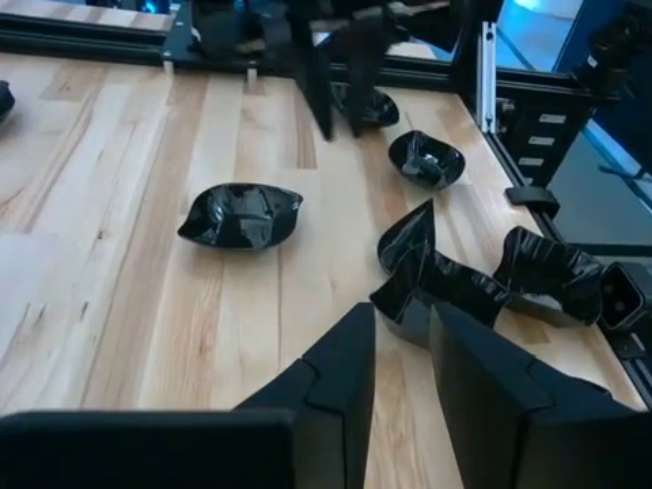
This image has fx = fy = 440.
Can the hand, opened 0.04 meters, get around the leaf plate located at (242,215)?
Answer: No
